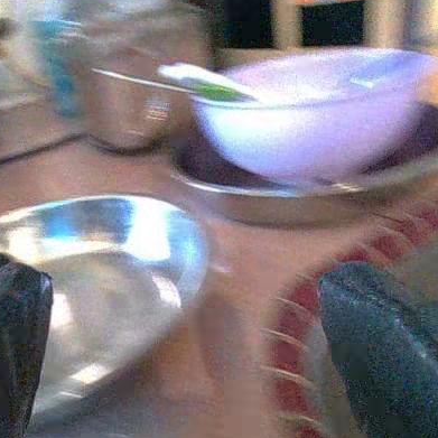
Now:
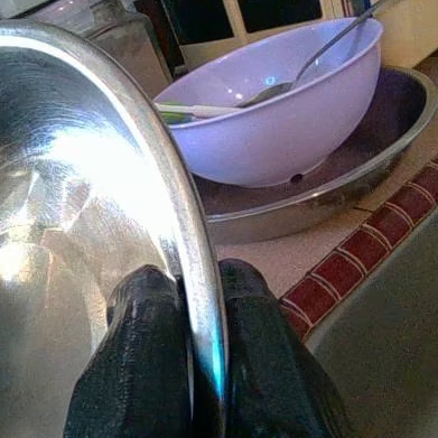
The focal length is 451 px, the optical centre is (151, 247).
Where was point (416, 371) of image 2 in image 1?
hidden
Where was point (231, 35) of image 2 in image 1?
[279, 49]
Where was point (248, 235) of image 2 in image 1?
[274, 221]
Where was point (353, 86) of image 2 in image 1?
[399, 102]
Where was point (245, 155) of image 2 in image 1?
[287, 144]
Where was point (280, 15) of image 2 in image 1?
[332, 37]
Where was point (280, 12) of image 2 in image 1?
[333, 34]
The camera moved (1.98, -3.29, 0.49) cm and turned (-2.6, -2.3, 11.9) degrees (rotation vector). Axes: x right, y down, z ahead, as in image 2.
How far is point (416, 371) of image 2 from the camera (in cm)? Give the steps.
Match in image 1: hidden, so can't triangulate
Depth by eye ≈ 23.9 cm
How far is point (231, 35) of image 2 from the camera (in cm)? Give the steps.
Match in image 1: (279, 49)
Lens distortion: small
Without the rotation = (279, 49) rotated by (2.6, 2.3, -11.9) degrees = (254, -3)
Parallax in y = -3 - 35 = -38 px
Pixels from centre = -3 - 247 = -250 px
Depth = (focal length · move down - pixels from centre · move ahead) / parallax = (451 · (-3.29) - (-250) · 0.49) / (-38) = (-1483.79 - (-122.5)) / (-38) = -1361.29 / (-38) = 35.8 cm
